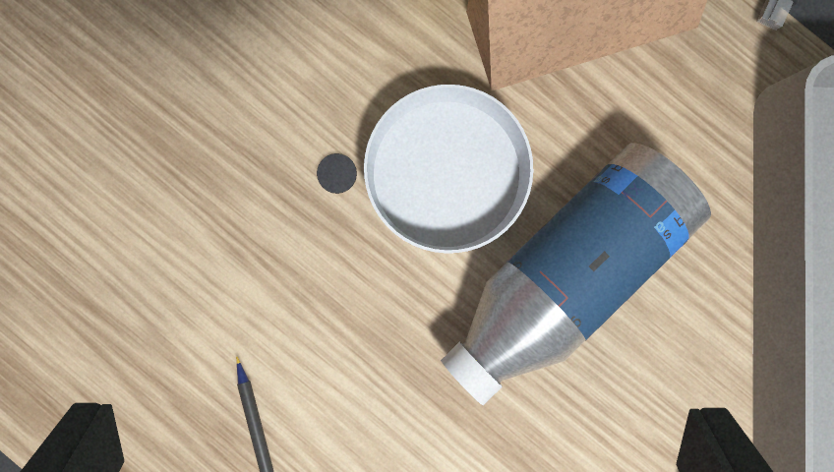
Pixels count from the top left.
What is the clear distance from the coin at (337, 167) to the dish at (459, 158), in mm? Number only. 8
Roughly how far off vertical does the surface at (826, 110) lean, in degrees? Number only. 90
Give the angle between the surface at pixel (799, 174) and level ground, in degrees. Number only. 90
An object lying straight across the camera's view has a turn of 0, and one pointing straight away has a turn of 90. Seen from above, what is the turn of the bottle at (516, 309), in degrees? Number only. 44
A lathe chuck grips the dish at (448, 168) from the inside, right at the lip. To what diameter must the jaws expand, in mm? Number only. 82
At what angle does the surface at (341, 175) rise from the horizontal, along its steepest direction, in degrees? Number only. 0
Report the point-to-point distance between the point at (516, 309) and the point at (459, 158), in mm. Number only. 94
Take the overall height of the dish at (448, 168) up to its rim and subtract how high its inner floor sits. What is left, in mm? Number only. 22
